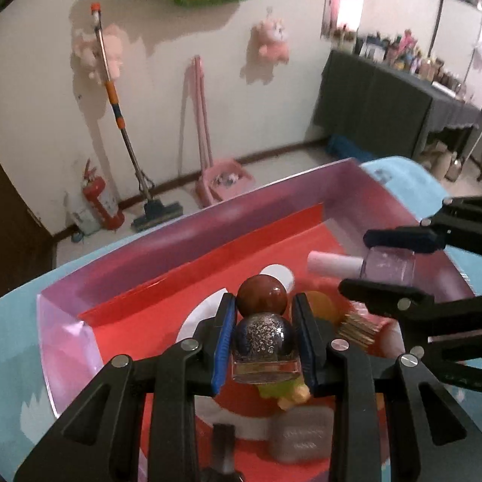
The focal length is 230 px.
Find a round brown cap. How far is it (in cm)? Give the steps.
Pixel: (262, 296)
Edge pixels: (236, 296), (287, 293)
Apparent span = √((287 − 236)² + (296 − 293)²) = 51 px
Physical span ≈ 2.5 cm
Distance from the camera = focal length × physical span ÷ apparent span = 230 × 2.5 ÷ 51 = 11.3 cm
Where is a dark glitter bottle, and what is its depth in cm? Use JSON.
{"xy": [265, 347], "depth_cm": 8.8}
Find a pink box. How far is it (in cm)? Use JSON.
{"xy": [197, 227], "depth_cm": 17.2}
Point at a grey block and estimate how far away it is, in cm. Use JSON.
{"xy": [301, 434], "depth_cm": 12.0}
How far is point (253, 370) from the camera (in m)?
0.082
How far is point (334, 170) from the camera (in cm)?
21.5
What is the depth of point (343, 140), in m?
1.271
